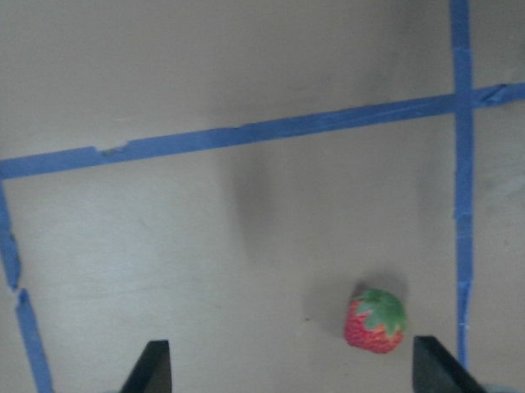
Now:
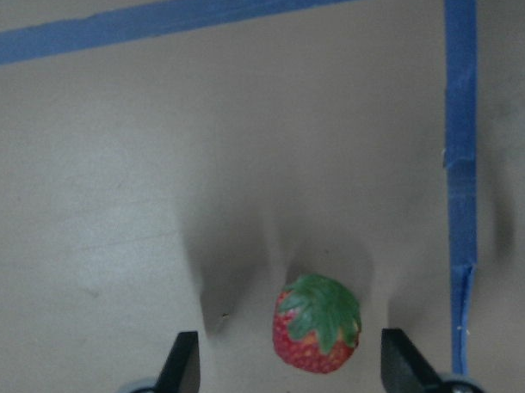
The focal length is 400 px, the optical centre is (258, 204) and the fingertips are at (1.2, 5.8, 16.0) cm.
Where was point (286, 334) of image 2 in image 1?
[361, 326]
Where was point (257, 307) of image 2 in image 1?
[330, 313]
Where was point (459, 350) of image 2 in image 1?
[461, 339]
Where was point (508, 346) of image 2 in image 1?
[493, 335]
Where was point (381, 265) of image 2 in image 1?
[413, 282]
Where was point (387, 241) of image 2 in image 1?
[417, 266]
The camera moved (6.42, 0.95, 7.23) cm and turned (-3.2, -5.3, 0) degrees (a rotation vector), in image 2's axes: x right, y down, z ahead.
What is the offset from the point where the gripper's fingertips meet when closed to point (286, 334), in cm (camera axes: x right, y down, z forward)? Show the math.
Same point in image 1: (361, 326)
Lens distortion: small
With the camera's turn undone = (361, 326) rotated by (3.2, 5.3, 0) degrees = (400, 305)
Disparity in x = 400 - 286 = 114 px
Pixels from centre = 400 - 258 = 142 px
Depth = (focal length * move right - pixels from centre * move ahead) / disparity = (400 * 6.42 - 142 * 7.23) / 114 = (2568 - 1026.66) / 114 = 1541.34 / 114 = 13.5 cm
Right of the camera = (x - centre x) * depth / focal length = (286 - 258) * 13.5 / 400 = 0.9 cm
Down from the camera = (y - centre y) * depth / focal length = (334 - 204) * 13.5 / 400 = 4.4 cm
Offset = (right, down, depth) - fingertips = (0.9, 4.4, 13.5) - (1.2, 5.8, 16.0) = (-0.3, -1.4, -2.5) cm
Is that point where the fingertips would close? maybe
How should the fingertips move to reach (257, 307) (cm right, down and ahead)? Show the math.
Same point in image 1: (330, 313)
Lens distortion: small
With the camera's turn undone = (330, 313) rotated by (3.2, 5.3, 0) degrees = (368, 291)
Disparity in x = 368 - 257 = 111 px
Pixels from centre = 368 - 258 = 110 px
Depth = (focal length * move right - pixels from centre * move ahead) / disparity = (400 * 6.42 - 110 * 7.23) / 111 = (2568 - 795.3) / 111 = 1772.7 / 111 = 16.0 cm
Right of the camera = (x - centre x) * depth / focal length = (257 - 258) * 16.0 / 400 = 0.0 cm
Down from the camera = (y - centre y) * depth / focal length = (307 - 204) * 16.0 / 400 = 4.1 cm
Offset = (right, down, depth) - fingertips = (0.0, 4.1, 16.0) - (1.2, 5.8, 16.0) = (-1.2, -1.7, 0.0) cm
Is that point where the fingertips would close? maybe
